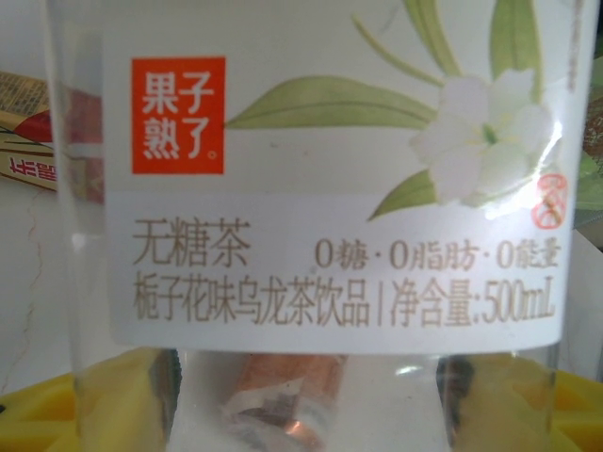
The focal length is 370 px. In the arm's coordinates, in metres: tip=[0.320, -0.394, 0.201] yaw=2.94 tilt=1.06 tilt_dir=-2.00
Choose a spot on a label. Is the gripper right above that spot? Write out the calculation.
Label: pixel (340, 176)
Where the gripper would land: (308, 363)
Error right in the image ≈ -0.016 m (measured in the arm's xy plane; from this camera angle, the point appears right of the landing spot)
Error up in the image ≈ 0.014 m
Image right, in the arm's axes = (cos(yaw), sin(yaw)) = (cos(2.94), sin(2.94)) = (-0.980, 0.200)
Image up, in the arm's axes = (-sin(yaw), cos(yaw)) = (-0.200, -0.980)
Move = error right * image right + error up * image up = -0.016 * (-0.980, 0.200) + 0.014 * (-0.200, -0.980) = (0.013, -0.017) m
Goal = tip + move = (0.320, -0.394) + (0.013, -0.017) = (0.333, -0.411) m
Length of the move = sqrt(0.013^2 + (-0.017)^2) = 0.021 m
Lined up (within 0.02 m)? 0.021 >= 0.02, so no
